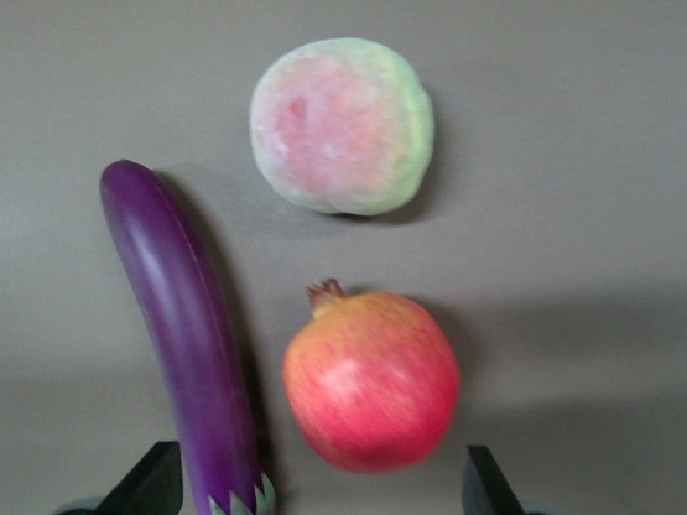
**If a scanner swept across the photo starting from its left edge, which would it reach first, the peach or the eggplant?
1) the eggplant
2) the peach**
1)

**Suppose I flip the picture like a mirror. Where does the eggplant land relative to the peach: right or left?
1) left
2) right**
2)

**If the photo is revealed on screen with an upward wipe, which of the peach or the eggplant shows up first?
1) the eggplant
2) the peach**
1)

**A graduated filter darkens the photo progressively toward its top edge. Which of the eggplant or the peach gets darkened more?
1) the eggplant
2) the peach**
2)

